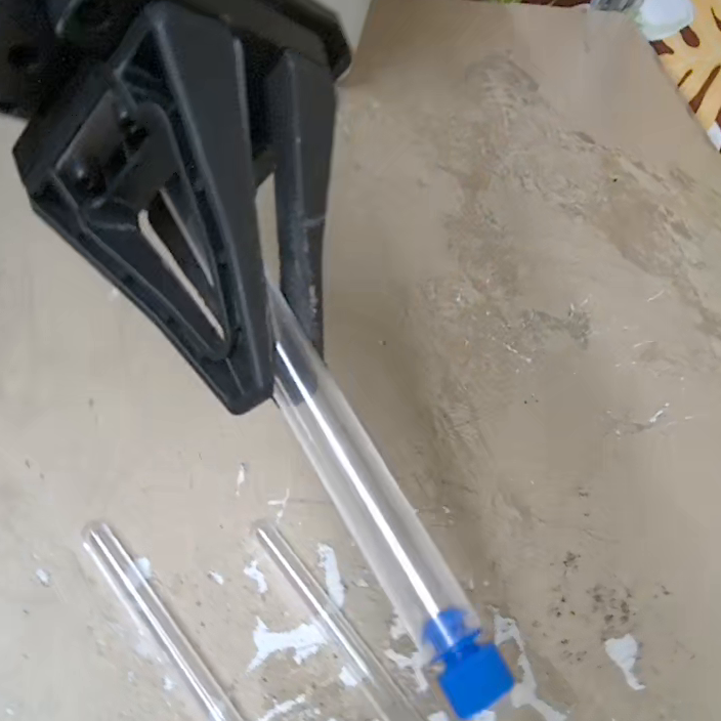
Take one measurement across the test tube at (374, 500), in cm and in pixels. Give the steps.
Actual size ≈ 9.5 cm
Endpoints: (271, 320), (492, 708)
Apparent size = √((492 − 271)² + (708 − 320)²) = 447 px
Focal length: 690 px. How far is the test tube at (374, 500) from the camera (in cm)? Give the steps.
Depth = focal length × actual size ÷ apparent size = 690 × 9.5 ÷ 447 = 14.7 cm
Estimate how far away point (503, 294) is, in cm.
49.7
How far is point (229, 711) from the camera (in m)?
0.326
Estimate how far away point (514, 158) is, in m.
0.567
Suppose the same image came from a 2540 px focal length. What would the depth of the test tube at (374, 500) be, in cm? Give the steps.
Depth = focal length × actual size ÷ apparent size = 2540 × 9.5 ÷ 447 = 54.0 cm
